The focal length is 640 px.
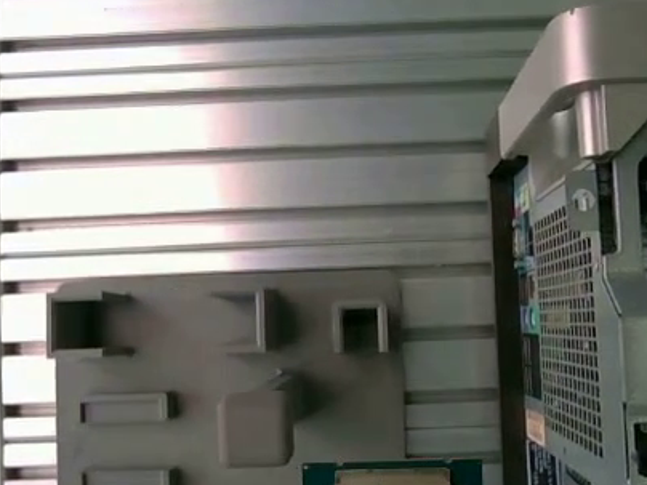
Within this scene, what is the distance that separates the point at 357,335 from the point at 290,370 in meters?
0.049

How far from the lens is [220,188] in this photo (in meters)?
0.419

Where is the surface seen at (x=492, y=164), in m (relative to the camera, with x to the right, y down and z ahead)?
(0.101, -0.046, 0.378)

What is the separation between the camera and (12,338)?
16.37 inches

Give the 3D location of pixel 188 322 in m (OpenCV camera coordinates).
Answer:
(-0.085, 0.051, 0.403)

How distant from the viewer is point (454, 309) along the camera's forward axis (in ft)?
1.308

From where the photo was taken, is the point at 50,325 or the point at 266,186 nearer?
the point at 50,325

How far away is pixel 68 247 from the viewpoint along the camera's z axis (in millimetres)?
421

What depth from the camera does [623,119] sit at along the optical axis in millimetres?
238

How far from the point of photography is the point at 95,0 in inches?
17.39

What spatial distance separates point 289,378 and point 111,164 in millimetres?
189

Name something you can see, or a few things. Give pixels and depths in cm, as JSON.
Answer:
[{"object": "slatted metal table", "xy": [250, 98], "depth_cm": 42.5}, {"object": "grey parts tray", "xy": [234, 370], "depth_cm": 39.6}]

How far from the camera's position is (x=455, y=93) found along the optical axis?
416 mm

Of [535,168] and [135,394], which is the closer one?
[535,168]

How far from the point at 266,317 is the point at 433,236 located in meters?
0.120

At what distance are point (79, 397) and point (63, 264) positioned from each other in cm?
8.7

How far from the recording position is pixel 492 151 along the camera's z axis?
0.378 metres

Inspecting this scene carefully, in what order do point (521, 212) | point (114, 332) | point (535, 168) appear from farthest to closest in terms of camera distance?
1. point (114, 332)
2. point (521, 212)
3. point (535, 168)
